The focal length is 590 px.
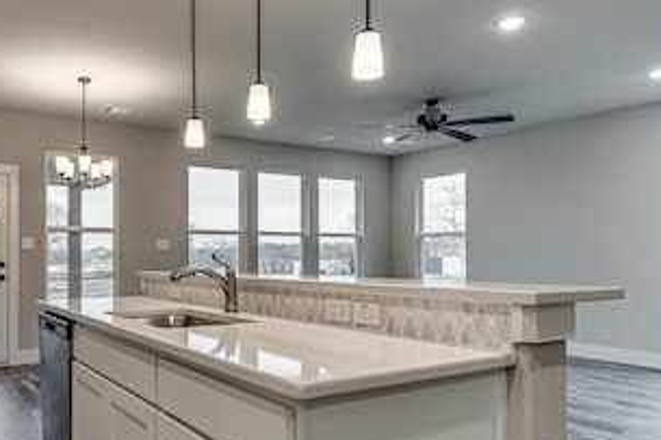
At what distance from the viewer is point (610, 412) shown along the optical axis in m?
4.65

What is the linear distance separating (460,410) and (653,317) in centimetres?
597

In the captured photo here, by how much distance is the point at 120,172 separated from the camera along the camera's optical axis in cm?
660

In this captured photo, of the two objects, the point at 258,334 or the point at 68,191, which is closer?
the point at 258,334

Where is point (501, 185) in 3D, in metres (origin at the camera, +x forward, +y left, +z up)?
(7.97, -2.05, 0.39)

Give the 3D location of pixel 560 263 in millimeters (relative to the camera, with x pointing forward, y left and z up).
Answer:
(7363, -2562, -548)

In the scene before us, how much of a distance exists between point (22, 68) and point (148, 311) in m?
3.23

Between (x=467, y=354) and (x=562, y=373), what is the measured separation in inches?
11.8

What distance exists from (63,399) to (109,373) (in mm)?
669

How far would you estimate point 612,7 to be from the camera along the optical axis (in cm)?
421

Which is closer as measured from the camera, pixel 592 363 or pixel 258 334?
pixel 258 334

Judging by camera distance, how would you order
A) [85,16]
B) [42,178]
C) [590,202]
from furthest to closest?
[590,202]
[42,178]
[85,16]

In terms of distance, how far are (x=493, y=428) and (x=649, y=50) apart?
14.7 feet

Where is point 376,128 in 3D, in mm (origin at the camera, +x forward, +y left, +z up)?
(7371, -461, 1058)

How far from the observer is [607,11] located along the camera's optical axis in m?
4.28

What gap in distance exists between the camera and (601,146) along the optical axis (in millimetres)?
7109

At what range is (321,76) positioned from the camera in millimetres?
5308

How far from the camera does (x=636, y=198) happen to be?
6800 millimetres

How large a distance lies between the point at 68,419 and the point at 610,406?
162 inches

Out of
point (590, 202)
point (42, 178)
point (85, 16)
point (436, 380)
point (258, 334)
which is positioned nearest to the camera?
point (436, 380)

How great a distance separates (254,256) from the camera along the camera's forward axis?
7.83 meters

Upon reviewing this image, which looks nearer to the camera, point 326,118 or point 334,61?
point 334,61

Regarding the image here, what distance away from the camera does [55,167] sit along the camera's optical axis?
19.6 feet
